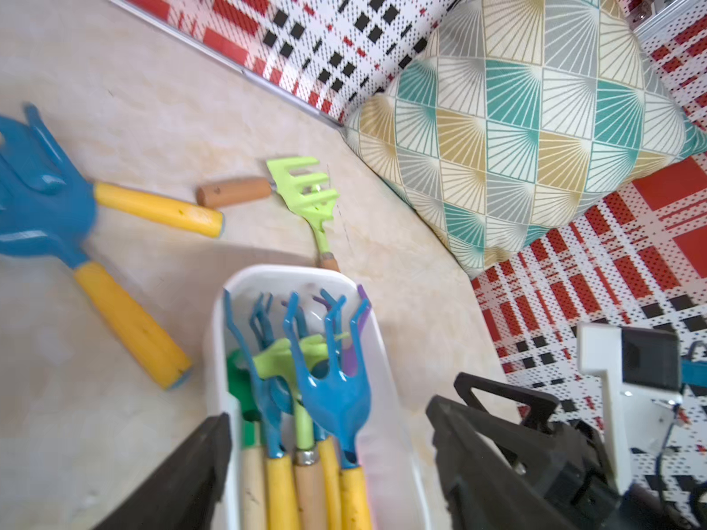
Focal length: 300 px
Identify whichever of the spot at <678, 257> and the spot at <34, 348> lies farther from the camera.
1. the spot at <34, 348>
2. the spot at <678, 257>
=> 2.
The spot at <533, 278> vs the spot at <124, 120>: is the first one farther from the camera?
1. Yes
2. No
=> 1.
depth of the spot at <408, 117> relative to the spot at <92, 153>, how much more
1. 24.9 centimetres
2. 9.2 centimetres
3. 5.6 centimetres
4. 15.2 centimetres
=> 1.
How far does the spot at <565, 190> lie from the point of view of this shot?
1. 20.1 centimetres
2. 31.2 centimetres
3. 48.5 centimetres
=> 3.
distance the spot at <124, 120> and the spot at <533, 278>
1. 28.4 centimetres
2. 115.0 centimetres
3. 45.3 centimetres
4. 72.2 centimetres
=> 4.
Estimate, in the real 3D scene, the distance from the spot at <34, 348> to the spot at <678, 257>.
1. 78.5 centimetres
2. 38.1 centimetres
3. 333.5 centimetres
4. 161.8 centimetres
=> 1.
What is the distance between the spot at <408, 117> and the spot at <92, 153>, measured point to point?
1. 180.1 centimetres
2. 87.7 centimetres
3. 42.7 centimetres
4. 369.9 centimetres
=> 3.
